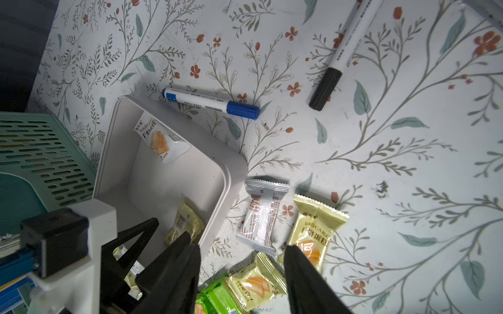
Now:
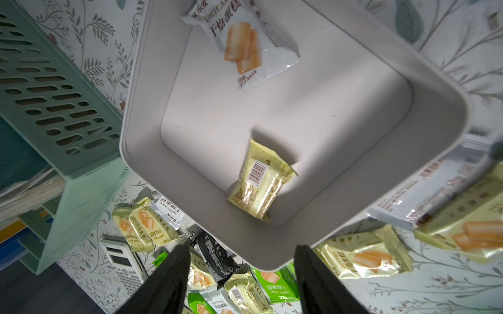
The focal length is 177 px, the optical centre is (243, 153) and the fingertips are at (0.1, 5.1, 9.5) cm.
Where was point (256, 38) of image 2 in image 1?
[164, 137]
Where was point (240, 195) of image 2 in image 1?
[170, 237]
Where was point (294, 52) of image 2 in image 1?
[186, 143]
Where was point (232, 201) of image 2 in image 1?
[165, 241]
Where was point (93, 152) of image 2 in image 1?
[72, 198]
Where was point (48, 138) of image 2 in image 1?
[47, 190]
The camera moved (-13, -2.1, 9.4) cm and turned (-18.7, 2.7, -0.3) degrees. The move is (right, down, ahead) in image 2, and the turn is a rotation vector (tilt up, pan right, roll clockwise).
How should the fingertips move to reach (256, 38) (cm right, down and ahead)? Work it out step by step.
Same point in image 1: (164, 137)
Lens distortion: small
Corrected for the turn = (164, 137) rotated by (18.7, -2.7, 0.3) degrees = (146, 73)
Parallax in x = 146 - 256 = -110 px
Pixels from centre = 146 - 243 = -97 px
Depth = (focal length * move right - pixels from centre * move ahead) / parallax = (177 * (-13) - (-97) * 9.4) / (-110) = (-2301 - (-911.8)) / (-110) = -1389.2 / (-110) = 12.6 cm
Right of the camera: about 0.9 cm
Down from the camera: about -7.7 cm
From the fingertips = (right, down, depth) - fingertips = (0.9, -7.7, 12.6) - (0.1, 5.1, 9.5) = (0.8, -12.8, 3.1) cm
Between the fingers? no
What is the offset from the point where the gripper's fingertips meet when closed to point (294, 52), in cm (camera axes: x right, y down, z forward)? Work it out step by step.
Same point in image 1: (186, 143)
Lens distortion: small
Corrected for the turn = (186, 143) rotated by (18.7, -2.7, 0.3) degrees = (172, 81)
Parallax in x = 172 - 294 = -122 px
Pixels from centre = 172 - 243 = -71 px
Depth = (focal length * move right - pixels from centre * move ahead) / parallax = (177 * (-13) - (-71) * 9.4) / (-122) = (-2301 - (-667.4)) / (-122) = -1633.6 / (-122) = 13.4 cm
Right of the camera: about 3.8 cm
Down from the camera: about -7.2 cm
From the fingertips = (right, down, depth) - fingertips = (3.8, -7.2, 13.4) - (0.1, 5.1, 9.5) = (3.7, -12.3, 3.9) cm
Between the fingers? no
